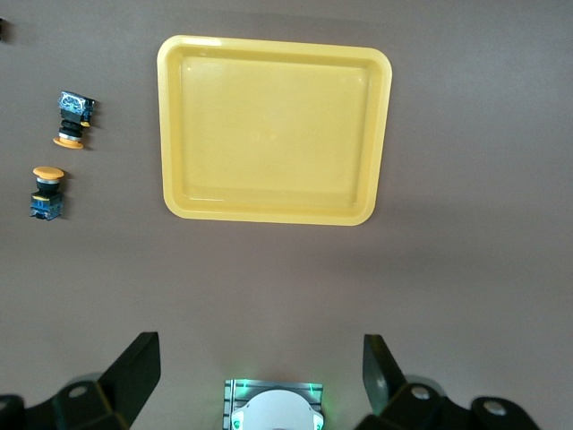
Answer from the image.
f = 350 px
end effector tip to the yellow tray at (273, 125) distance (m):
0.424
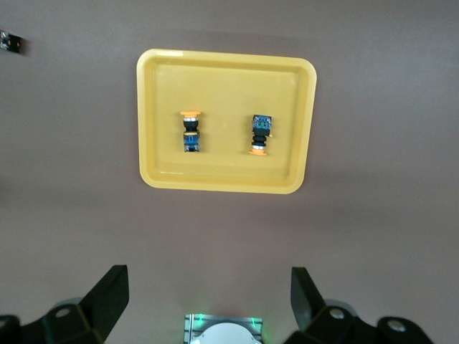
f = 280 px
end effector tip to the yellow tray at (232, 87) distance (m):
0.443
